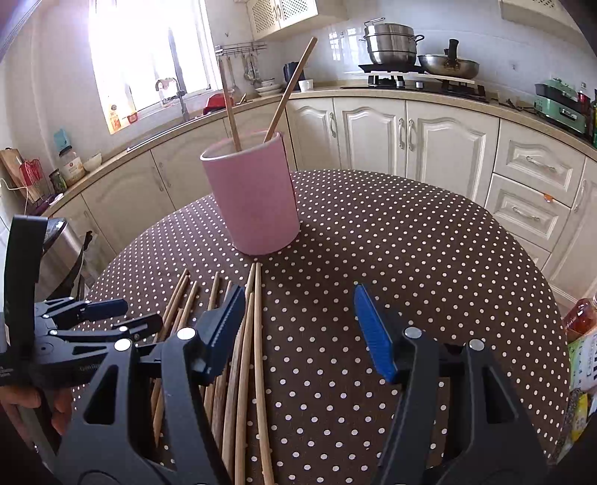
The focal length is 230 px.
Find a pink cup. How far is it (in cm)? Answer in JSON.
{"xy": [252, 184], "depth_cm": 19.1}
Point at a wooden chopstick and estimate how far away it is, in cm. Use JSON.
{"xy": [258, 344], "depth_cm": 15.4}
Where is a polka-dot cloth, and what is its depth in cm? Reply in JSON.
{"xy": [430, 253], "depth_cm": 19.3}
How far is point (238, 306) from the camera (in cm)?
10.3
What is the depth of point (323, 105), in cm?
109.3
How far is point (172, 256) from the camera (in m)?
0.261
